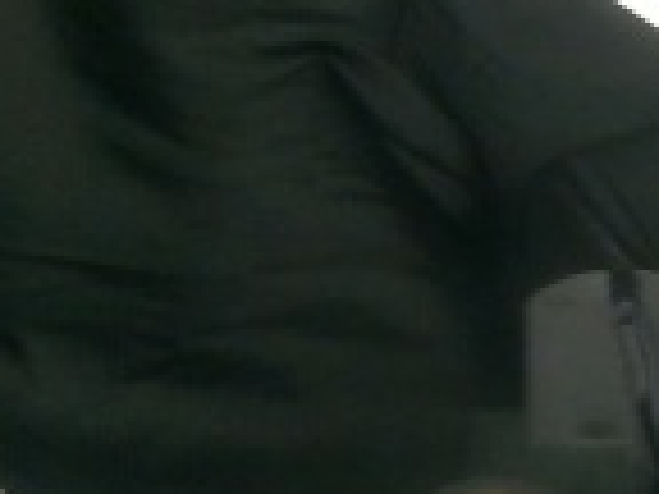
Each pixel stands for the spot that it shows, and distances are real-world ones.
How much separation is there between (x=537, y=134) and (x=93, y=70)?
85 millimetres

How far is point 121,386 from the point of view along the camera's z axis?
15.4 centimetres

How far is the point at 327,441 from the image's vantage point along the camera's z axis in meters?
0.15

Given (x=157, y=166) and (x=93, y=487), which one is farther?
(x=157, y=166)

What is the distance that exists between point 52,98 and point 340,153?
0.172ft

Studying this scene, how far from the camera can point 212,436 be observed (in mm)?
150

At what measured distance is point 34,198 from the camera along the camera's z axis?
0.590 ft

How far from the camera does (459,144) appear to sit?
7.80 inches

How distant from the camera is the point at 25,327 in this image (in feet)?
0.53

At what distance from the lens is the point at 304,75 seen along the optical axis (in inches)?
8.20

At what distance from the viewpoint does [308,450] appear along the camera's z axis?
15.0 centimetres

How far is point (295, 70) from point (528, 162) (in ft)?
0.17

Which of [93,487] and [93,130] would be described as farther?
[93,130]

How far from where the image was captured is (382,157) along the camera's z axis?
0.650 ft

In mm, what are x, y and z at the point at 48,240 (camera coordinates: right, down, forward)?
(-45, -1, 176)

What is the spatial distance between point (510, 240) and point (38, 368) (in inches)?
3.41

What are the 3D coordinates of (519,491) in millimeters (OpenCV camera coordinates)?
(14, 18, 72)

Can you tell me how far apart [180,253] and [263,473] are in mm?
47

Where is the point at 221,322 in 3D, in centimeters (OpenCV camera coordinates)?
(-1.7, 1.3, 17.0)
